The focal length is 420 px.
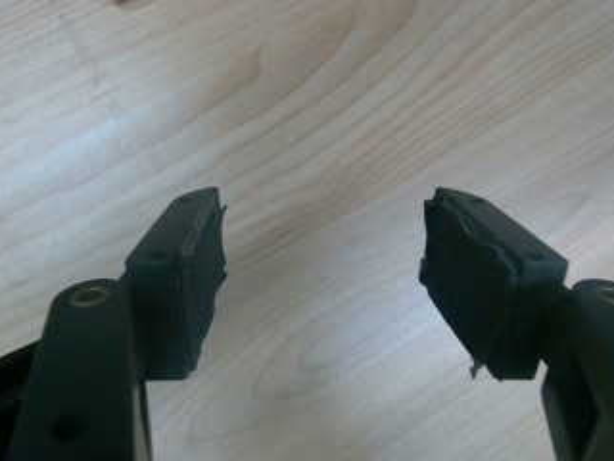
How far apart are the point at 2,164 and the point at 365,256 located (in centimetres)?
15.6

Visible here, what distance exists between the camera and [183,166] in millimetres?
176

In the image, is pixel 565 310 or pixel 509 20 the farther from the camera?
pixel 509 20

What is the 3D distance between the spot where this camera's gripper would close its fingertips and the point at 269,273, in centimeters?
7.3

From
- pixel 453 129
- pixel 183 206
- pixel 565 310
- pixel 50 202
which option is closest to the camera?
pixel 565 310

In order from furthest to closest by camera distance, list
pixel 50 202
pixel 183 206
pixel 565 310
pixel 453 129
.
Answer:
pixel 453 129, pixel 50 202, pixel 183 206, pixel 565 310

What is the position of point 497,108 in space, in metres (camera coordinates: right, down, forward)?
(0.089, -0.057, 0.196)

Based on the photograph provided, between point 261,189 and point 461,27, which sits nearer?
point 261,189

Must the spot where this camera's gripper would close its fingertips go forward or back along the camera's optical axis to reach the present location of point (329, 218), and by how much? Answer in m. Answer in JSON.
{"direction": "forward", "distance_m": 0.072}

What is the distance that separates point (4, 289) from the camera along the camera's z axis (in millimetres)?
162

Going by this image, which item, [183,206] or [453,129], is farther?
[453,129]

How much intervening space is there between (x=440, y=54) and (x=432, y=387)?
0.492 ft

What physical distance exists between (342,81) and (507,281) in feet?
0.447

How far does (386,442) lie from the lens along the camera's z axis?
17.1 cm

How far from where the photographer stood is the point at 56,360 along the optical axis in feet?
0.193

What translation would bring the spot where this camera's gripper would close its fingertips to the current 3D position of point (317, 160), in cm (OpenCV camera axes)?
(0.2, -2.6, 7.5)

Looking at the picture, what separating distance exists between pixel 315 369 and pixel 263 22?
0.154m

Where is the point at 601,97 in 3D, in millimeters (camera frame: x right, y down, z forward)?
(142, -65, 203)

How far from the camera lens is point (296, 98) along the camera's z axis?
185 mm

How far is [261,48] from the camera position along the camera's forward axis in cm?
18.6

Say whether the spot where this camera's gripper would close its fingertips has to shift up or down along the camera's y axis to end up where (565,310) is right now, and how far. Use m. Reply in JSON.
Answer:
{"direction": "down", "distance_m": 0.019}

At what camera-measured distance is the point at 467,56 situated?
0.197 metres

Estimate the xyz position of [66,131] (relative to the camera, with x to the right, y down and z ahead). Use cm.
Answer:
(-10.2, -4.2, 17.2)

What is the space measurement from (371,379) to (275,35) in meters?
0.156

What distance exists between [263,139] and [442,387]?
0.427 feet

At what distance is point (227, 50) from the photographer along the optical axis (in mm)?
184

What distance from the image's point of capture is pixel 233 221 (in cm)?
17.5
